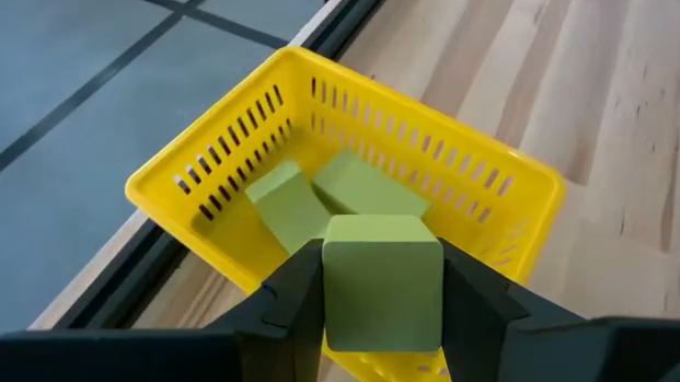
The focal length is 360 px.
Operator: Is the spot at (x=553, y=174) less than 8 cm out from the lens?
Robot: no
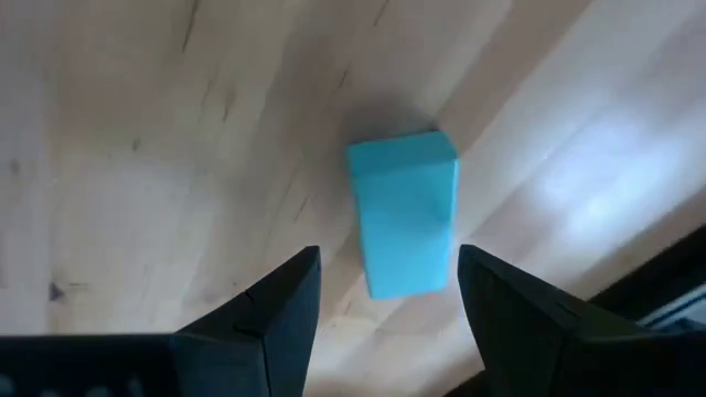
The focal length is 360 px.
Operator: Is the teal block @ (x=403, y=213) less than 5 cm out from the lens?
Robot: no
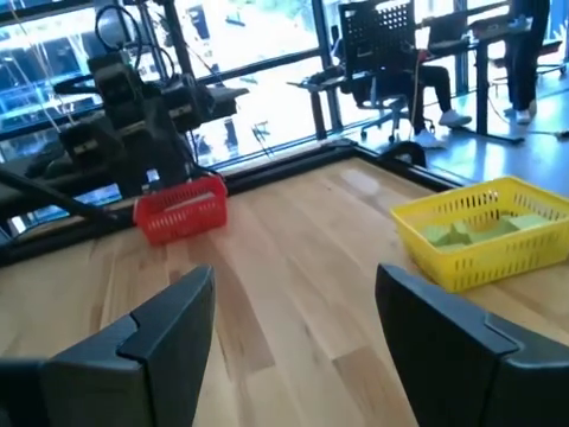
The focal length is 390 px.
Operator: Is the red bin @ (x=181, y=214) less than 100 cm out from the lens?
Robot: yes
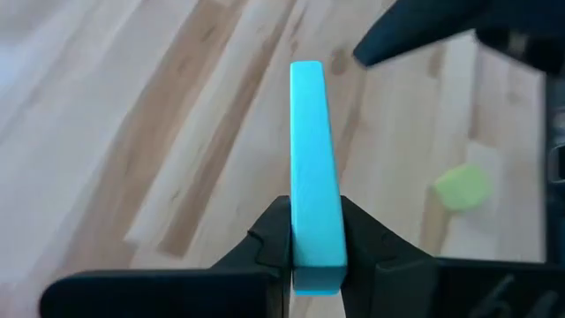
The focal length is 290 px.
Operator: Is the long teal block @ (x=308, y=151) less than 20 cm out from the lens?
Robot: yes
